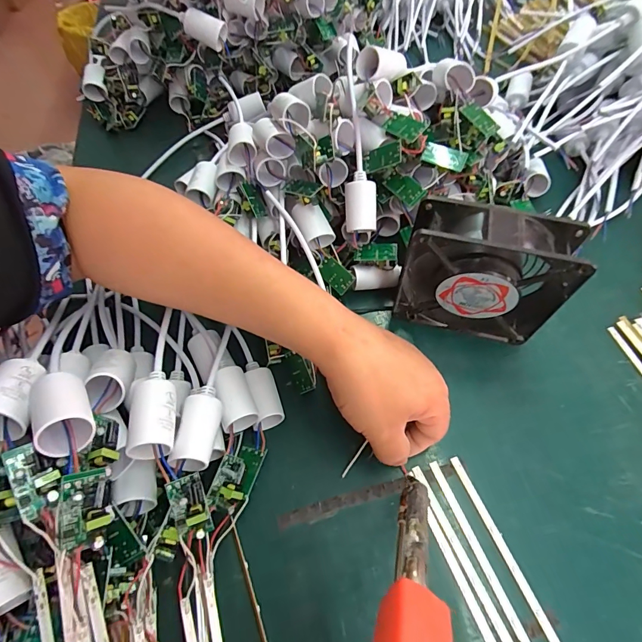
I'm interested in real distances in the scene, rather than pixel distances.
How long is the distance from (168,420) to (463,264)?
0.766 feet

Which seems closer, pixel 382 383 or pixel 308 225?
pixel 382 383

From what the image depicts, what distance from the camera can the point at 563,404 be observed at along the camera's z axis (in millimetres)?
321

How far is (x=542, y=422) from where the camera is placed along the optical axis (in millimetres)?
314

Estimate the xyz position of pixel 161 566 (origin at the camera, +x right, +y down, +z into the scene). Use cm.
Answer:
(-10.9, 16.8, 27.0)

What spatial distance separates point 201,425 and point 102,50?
0.551 m

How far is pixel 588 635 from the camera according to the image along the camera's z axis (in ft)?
0.823

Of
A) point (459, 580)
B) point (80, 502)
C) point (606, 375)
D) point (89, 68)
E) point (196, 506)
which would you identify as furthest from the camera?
point (89, 68)

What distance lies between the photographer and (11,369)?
0.764 feet

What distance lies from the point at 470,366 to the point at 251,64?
0.490 metres

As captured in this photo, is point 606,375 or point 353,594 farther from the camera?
point 606,375

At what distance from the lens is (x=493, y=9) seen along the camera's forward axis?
656 mm

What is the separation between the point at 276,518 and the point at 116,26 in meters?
0.647

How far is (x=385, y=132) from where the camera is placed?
34.0 centimetres

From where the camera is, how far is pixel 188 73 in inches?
19.27

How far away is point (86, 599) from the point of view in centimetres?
20.7

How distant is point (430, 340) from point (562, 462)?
0.445 feet

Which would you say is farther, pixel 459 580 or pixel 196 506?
pixel 459 580

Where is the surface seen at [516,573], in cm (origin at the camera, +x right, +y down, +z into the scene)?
(13.3, 17.1, 26.7)

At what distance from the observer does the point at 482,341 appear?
0.352 m

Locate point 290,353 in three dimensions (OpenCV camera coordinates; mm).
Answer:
(-26, 28, 329)

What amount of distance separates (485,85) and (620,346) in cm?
28.4

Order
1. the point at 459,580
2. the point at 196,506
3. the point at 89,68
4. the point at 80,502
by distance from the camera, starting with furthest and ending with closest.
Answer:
1. the point at 89,68
2. the point at 459,580
3. the point at 196,506
4. the point at 80,502
